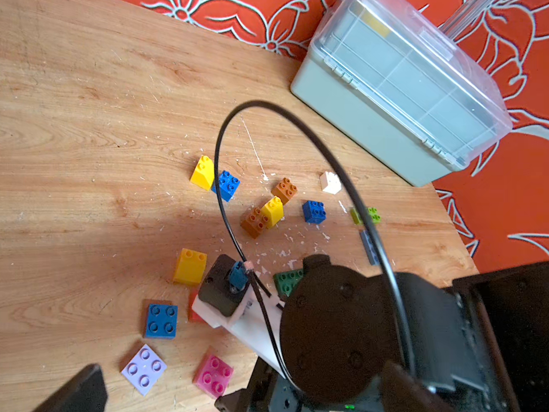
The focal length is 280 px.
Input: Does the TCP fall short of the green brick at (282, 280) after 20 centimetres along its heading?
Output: Yes.
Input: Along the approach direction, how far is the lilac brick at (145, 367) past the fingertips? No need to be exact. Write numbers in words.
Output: Twelve centimetres.
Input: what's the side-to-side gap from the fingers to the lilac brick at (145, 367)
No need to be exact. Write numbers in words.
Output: Left by nine centimetres.
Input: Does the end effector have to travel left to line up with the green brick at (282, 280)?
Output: No.
